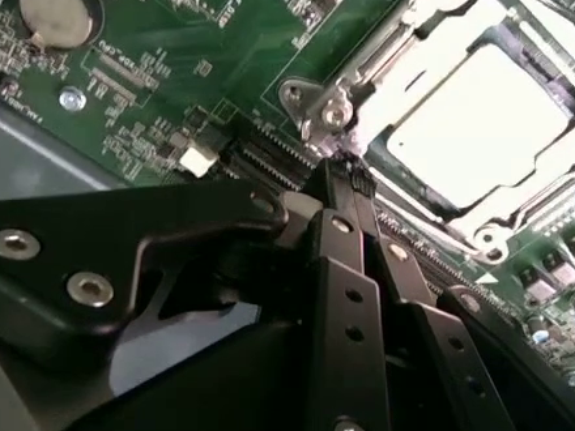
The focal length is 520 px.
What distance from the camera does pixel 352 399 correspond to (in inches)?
2.73

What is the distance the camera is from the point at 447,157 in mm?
158

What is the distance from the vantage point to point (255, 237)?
0.350ft

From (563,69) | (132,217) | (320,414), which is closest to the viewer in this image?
(320,414)

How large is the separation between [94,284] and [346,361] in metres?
0.038

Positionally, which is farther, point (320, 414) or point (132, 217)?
point (132, 217)

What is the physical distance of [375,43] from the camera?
0.467ft

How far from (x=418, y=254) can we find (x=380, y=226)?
19 millimetres

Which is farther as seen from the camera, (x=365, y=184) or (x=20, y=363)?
(x=365, y=184)

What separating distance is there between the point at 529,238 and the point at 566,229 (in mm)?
13

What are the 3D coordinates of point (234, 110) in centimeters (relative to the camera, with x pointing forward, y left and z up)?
(16.2, 1.6, 3.3)

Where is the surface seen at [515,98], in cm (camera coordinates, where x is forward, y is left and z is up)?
(14.6, -6.5, 3.4)

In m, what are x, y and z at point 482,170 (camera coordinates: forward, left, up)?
(0.160, -0.061, 0.014)

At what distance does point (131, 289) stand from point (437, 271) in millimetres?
140

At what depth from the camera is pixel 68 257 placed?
0.075 metres

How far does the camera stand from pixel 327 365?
7.3 cm

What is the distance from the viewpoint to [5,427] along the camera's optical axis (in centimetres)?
6.8

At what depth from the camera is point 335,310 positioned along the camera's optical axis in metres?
0.086

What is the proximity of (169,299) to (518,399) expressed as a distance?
0.230 feet

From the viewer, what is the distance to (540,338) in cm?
20.0

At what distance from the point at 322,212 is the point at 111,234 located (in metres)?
0.052

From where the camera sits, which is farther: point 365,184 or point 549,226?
point 549,226

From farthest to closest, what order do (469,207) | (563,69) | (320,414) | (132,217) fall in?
(469,207)
(563,69)
(132,217)
(320,414)
